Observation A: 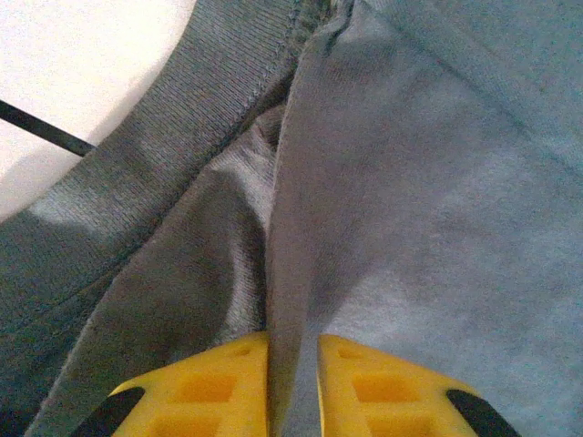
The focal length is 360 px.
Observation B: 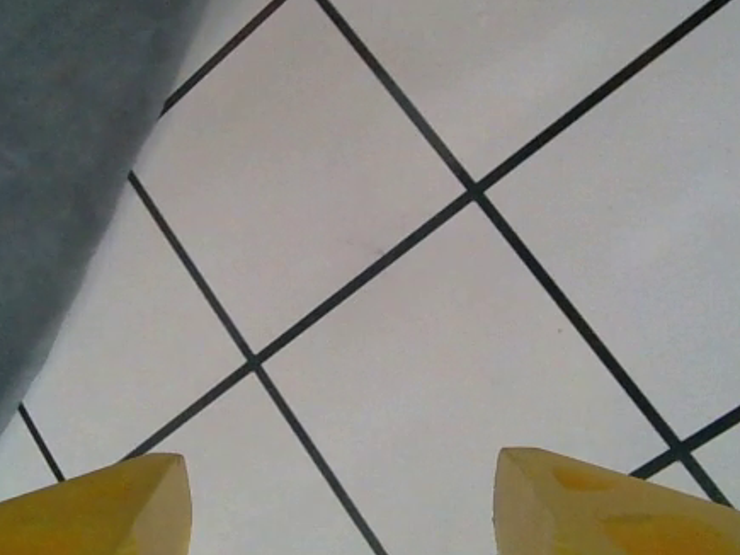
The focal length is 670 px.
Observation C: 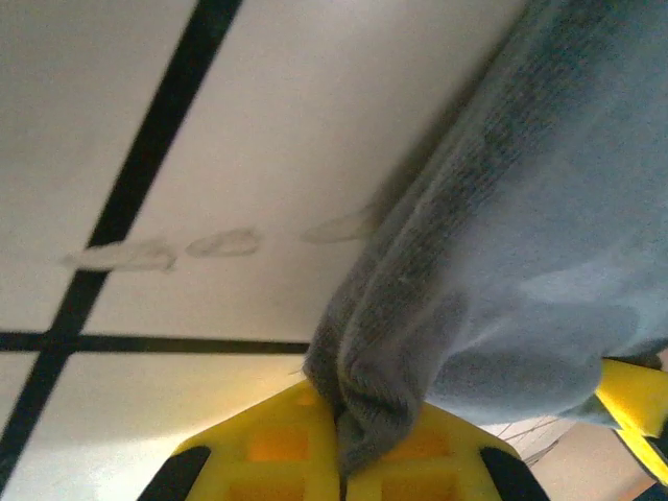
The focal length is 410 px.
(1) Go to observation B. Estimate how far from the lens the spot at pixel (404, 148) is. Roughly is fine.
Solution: It's 229 mm away.
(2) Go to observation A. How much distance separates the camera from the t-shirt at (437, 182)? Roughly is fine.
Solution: About 108 mm from the camera.
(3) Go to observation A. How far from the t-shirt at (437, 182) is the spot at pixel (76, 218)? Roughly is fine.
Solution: 101 mm
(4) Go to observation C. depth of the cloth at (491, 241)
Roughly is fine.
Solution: The cloth at (491, 241) sits about 78 mm away.
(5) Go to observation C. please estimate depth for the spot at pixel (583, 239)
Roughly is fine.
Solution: 97 mm.
